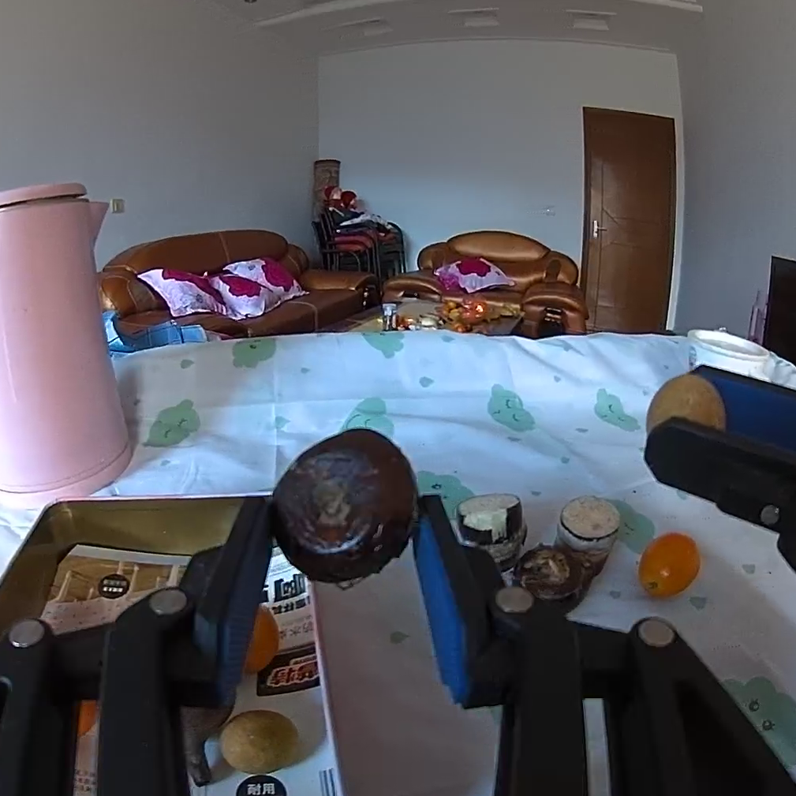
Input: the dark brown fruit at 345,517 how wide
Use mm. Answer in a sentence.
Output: The real-world width of the dark brown fruit at 345,517 is close to 37 millimeters.
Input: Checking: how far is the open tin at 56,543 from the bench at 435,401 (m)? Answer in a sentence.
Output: The distance of the open tin at 56,543 from the bench at 435,401 is about 0.348 meters.
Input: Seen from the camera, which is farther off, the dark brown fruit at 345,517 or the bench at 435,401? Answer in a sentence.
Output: Seen from the camera, of the dark brown fruit at 345,517 and the bench at 435,401 the further one is the bench.
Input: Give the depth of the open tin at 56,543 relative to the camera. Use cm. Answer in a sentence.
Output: Looking through the camera, the open tin at 56,543 is about 23.5 centimeters away.
